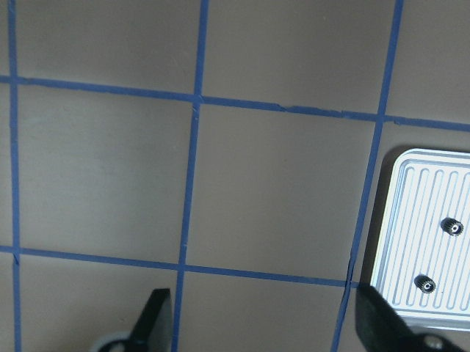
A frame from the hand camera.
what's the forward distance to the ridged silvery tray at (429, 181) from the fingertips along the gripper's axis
302 mm

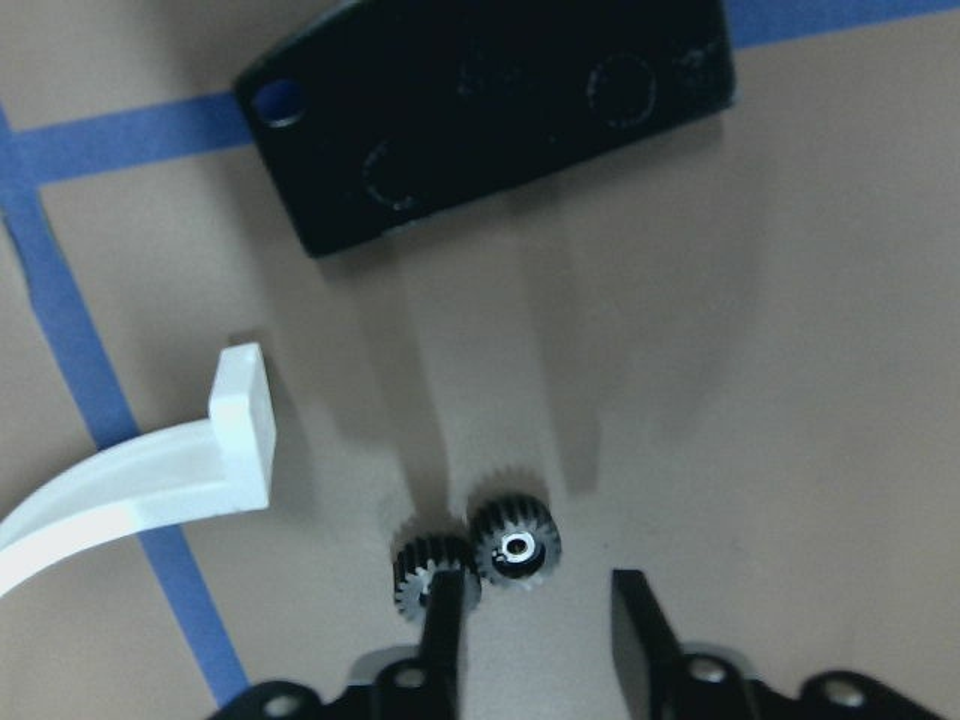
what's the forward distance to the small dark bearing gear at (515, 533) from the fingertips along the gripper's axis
9 mm

